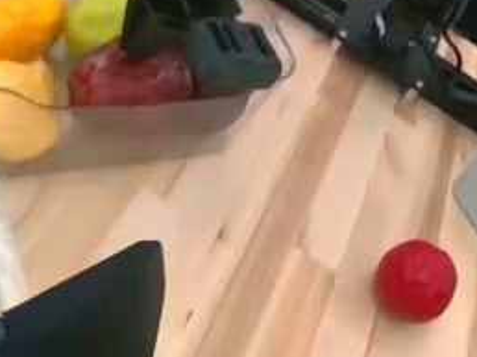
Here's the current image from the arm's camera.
From the camera's view, which side of the dark red wrinkled fruit seen at [110, 82] should I push, right or left, to slide it away from the smooth red round fruit seen at [418, 274]?
right

If this photo were rotated 90 degrees counterclockwise, would the dark red wrinkled fruit seen at [110, 82] be below or above the smooth red round fruit seen at [418, 274]?
below

When a scanner sweeps this picture from top to bottom, does it reach the smooth red round fruit seen at [418, 274] earlier than the dark red wrinkled fruit seen at [110, 82]?
no

